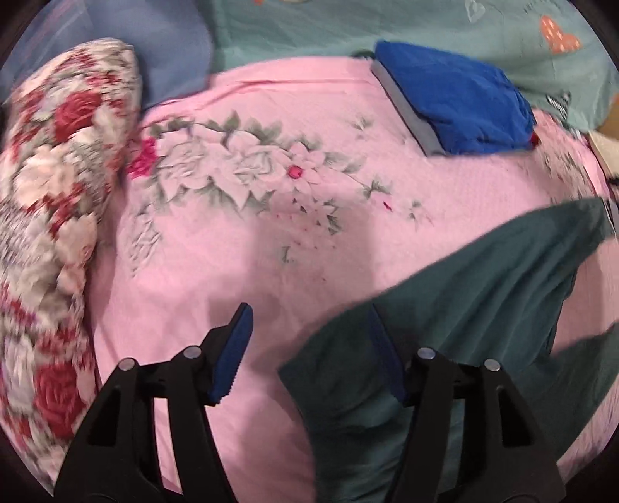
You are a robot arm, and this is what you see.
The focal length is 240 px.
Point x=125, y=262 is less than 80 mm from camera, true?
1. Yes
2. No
2
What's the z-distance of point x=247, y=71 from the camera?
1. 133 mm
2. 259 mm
2
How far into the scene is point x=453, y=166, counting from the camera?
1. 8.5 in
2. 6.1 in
1
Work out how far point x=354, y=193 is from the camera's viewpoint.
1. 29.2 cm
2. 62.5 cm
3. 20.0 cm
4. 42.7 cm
3
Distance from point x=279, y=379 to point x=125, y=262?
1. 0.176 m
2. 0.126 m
1
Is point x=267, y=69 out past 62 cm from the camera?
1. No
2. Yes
1
